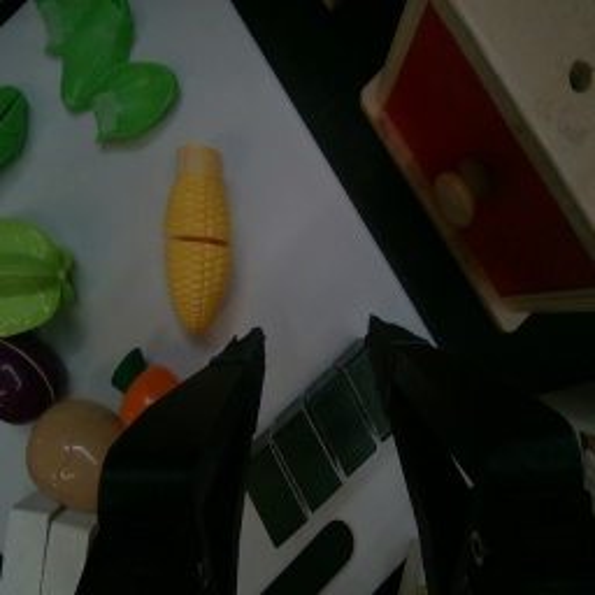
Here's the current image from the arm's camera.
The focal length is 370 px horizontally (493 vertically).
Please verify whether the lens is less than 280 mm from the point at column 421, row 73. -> Yes
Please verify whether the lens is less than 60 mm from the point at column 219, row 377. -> No
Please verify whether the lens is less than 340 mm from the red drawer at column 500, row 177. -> Yes
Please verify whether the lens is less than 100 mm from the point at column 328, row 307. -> No
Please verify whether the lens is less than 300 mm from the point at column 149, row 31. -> Yes
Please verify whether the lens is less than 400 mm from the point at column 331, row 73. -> Yes
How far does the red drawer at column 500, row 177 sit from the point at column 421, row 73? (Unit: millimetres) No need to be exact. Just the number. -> 54
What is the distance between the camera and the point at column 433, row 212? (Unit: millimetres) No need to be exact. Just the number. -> 233
